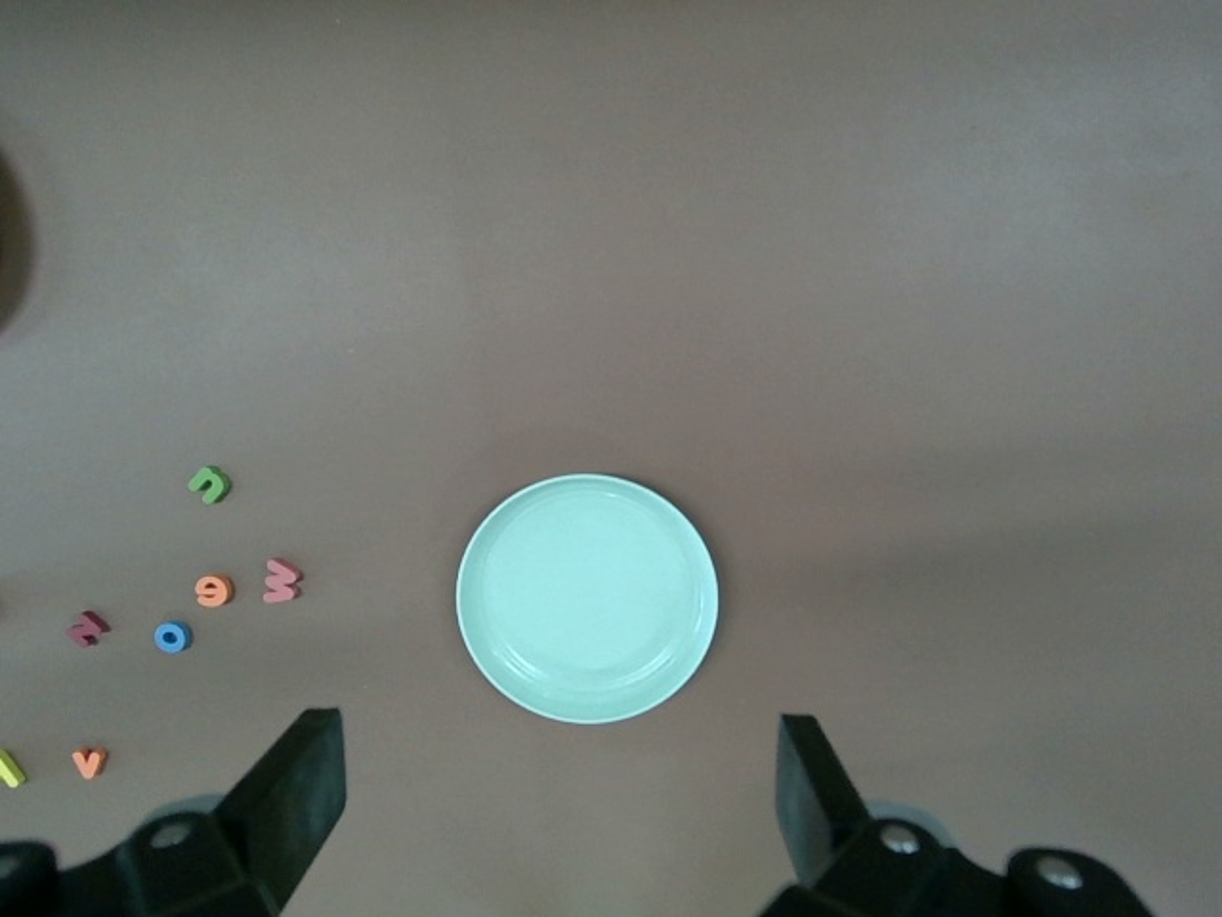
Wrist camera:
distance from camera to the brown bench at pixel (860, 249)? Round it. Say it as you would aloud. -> Fifty-three centimetres
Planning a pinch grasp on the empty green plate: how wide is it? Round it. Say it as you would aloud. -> Twenty centimetres
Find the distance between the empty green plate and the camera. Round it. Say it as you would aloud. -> Fifty-eight centimetres
